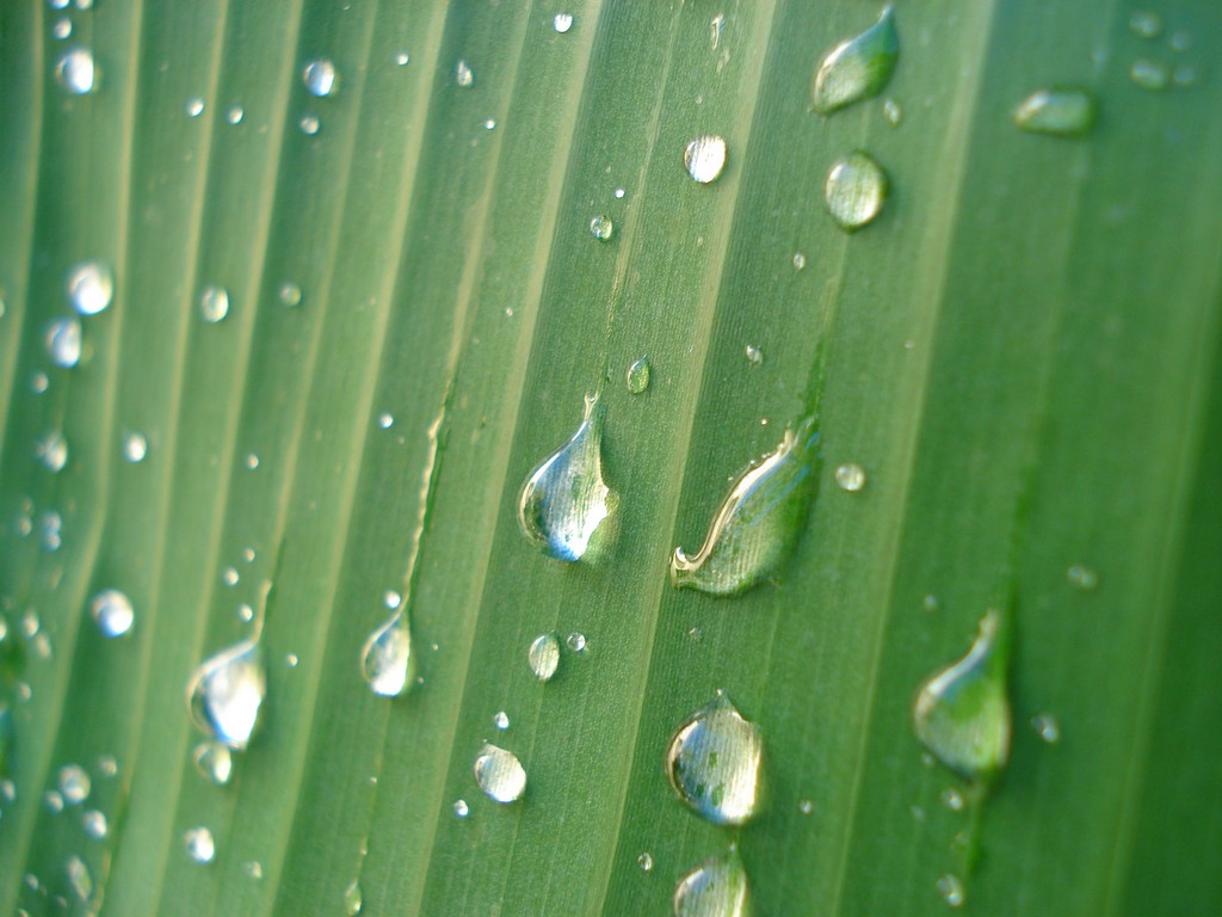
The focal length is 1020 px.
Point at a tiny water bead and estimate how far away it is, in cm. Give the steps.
Location: (755, 519)
Edges: (702, 591), (818, 434)
Apparent size = √((818 - 702)² + (591 - 434)²) = 195 px
True size ≈ 1.2 cm
Distance from the camera = focal length × true size / apparent size = 1020 × 1.2 / 195 = 6.3 cm
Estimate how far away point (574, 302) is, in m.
0.071
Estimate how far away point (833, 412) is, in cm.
6.1
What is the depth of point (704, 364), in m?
0.065
